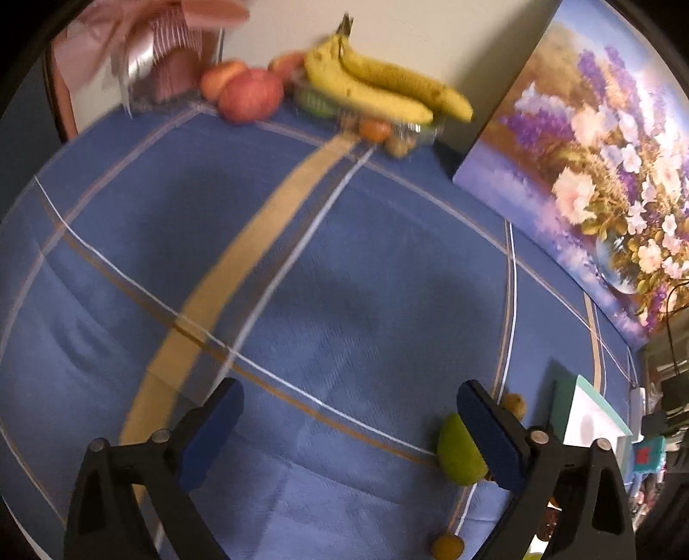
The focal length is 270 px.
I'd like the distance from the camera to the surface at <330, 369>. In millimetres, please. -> 160 millimetres
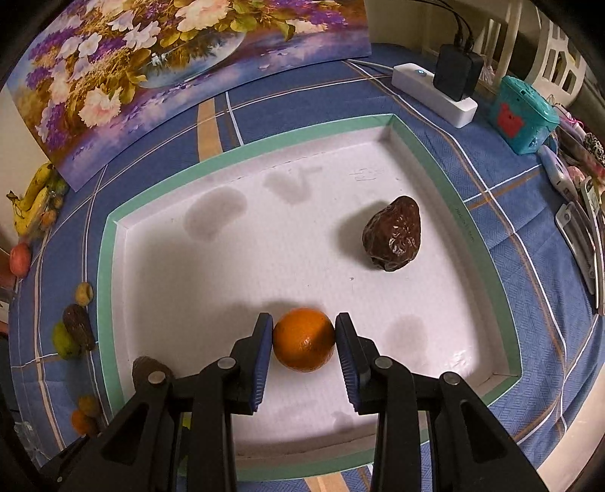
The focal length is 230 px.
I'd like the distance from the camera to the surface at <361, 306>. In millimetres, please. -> 141 millimetres
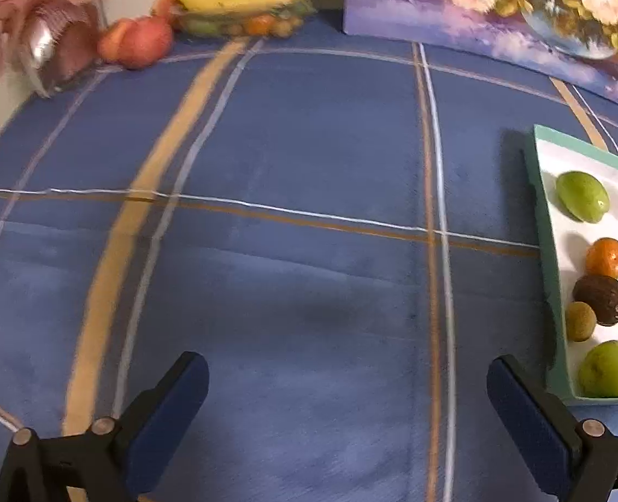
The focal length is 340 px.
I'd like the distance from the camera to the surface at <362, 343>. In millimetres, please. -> 183 millimetres
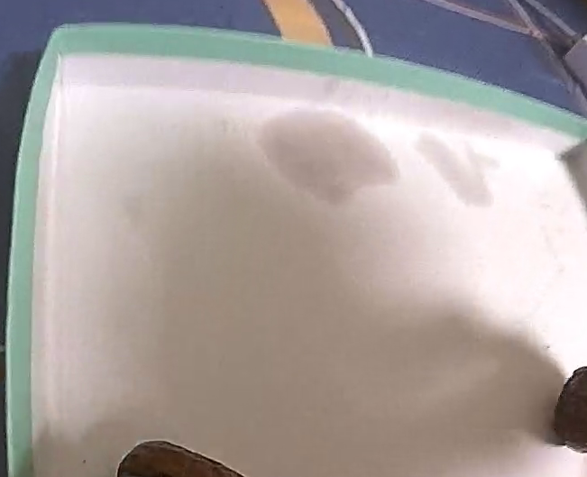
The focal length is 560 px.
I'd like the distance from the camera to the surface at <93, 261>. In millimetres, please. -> 168 millimetres
